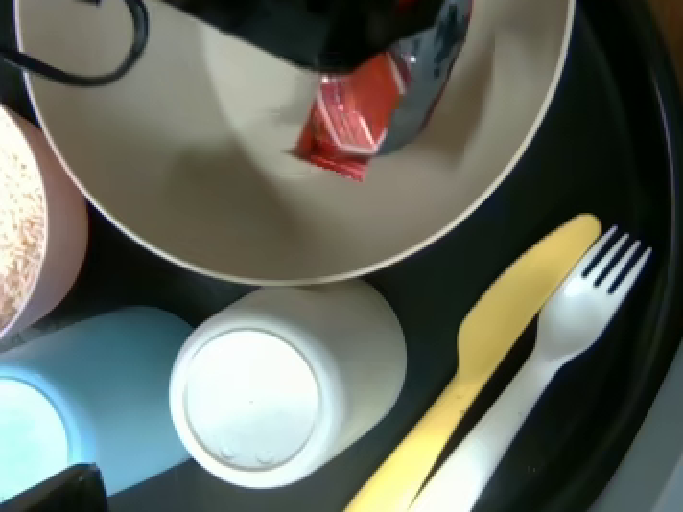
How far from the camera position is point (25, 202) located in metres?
0.29

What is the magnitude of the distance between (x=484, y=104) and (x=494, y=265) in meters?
0.07

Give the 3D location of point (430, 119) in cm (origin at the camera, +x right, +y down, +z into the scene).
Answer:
(3.8, -5.7, 26.1)

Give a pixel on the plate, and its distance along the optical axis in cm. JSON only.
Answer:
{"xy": [213, 198], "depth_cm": 27.2}

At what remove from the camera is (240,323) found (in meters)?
0.20

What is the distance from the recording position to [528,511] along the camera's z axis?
252 mm

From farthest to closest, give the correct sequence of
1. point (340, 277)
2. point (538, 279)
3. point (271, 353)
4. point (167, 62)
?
point (167, 62) > point (538, 279) > point (340, 277) > point (271, 353)

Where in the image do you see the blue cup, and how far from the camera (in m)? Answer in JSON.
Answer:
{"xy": [8, 438], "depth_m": 0.212}

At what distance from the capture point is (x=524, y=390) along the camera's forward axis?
0.25 metres

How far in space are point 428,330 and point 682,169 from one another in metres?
0.12

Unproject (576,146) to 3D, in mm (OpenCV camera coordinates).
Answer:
(97, -45, 249)

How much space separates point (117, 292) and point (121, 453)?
0.09 metres

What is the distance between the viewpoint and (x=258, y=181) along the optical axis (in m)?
0.28

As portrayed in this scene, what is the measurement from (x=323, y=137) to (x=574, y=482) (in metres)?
0.17

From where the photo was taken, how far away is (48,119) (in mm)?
247

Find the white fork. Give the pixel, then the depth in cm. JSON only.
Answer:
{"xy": [536, 380], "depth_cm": 24.6}

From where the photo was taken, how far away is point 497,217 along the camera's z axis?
25.7 cm

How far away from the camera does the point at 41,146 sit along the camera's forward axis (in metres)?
0.26

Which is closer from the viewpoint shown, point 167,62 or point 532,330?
point 532,330

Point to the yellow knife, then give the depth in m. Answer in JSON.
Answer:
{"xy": [459, 390], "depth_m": 0.258}

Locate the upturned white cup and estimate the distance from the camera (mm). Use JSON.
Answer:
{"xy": [250, 399], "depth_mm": 193}

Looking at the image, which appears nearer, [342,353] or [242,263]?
[342,353]

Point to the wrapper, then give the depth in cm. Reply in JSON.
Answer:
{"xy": [363, 112], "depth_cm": 20.7}
